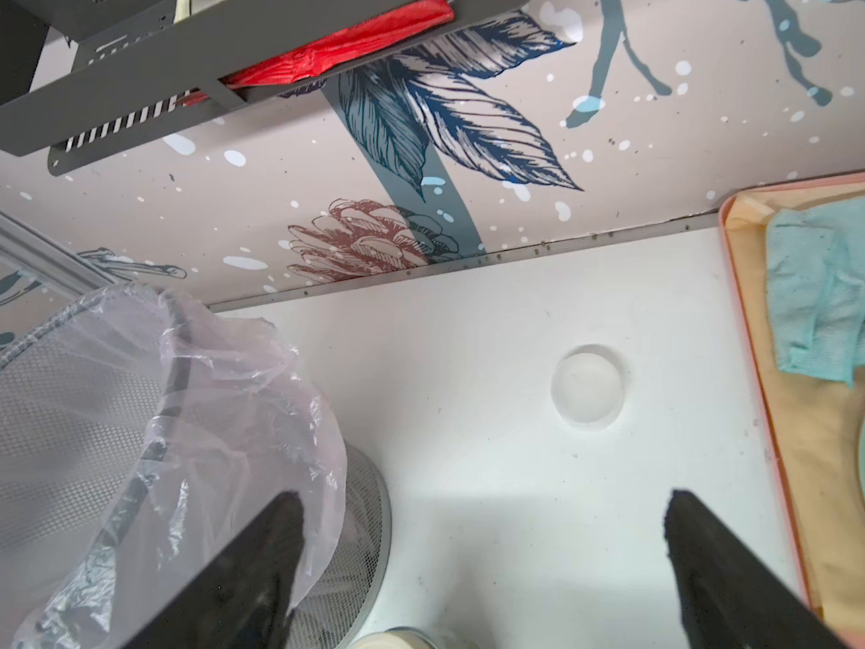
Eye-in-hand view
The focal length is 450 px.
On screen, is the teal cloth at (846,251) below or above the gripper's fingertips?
Above.
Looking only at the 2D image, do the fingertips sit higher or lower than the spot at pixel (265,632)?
Higher.
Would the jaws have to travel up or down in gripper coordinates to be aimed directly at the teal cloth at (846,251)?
Down.
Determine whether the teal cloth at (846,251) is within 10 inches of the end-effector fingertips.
No.
